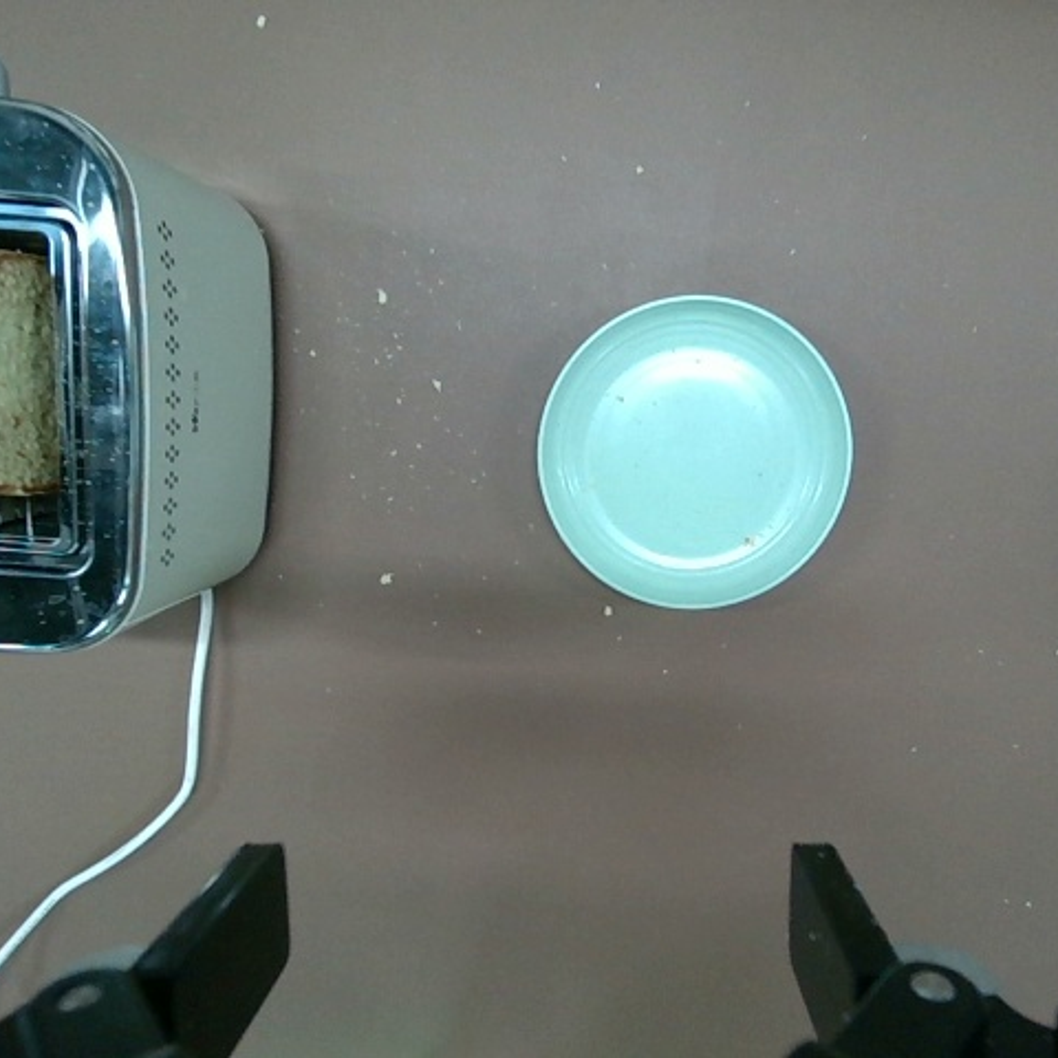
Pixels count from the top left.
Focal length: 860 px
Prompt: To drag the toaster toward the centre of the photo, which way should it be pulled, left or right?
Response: Right.

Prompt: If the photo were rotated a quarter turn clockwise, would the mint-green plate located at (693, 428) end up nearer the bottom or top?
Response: Bottom.

